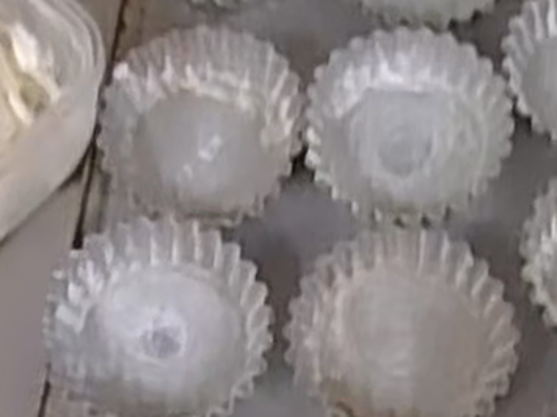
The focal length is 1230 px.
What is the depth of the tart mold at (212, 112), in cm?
59.2
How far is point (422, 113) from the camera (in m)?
0.579
